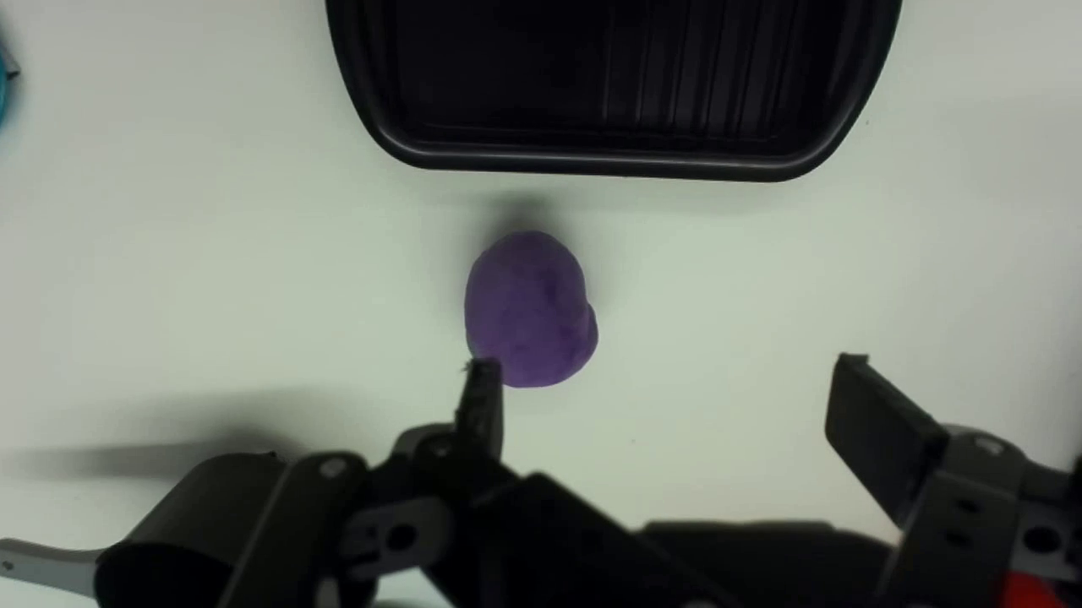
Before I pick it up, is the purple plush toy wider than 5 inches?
no
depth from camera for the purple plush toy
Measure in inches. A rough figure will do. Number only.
12
